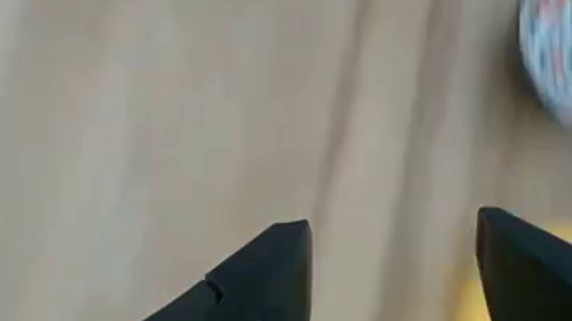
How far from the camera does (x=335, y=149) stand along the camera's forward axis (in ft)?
1.05

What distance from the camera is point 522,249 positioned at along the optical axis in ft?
0.27

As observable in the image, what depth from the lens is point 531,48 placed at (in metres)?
0.29

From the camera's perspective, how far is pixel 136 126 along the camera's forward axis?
0.30 metres

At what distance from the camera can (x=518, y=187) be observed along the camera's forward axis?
0.33 metres

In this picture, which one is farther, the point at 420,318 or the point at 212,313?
the point at 420,318

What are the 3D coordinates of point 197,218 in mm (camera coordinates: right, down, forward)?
(-48, 32, 305)

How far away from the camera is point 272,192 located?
0.31 metres

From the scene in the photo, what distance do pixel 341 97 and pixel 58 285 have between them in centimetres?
18.7

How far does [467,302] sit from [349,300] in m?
0.07

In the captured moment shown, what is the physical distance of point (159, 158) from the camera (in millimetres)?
305

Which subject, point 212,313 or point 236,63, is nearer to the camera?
point 212,313

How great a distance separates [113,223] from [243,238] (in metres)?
0.07

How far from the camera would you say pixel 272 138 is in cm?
31.5

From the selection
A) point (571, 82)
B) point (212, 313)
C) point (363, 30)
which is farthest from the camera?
point (363, 30)

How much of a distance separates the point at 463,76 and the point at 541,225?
0.11m

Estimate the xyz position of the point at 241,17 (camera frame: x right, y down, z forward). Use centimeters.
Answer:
(-2.6, -8.6, 32.0)

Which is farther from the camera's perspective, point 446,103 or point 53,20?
point 446,103

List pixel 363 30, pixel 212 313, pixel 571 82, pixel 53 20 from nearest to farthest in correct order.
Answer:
pixel 212 313, pixel 571 82, pixel 53 20, pixel 363 30

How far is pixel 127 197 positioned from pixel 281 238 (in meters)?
0.22

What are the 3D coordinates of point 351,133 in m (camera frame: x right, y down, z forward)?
(0.040, -0.017, 0.322)

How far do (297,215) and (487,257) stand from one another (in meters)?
0.22

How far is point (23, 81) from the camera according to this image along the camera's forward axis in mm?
299
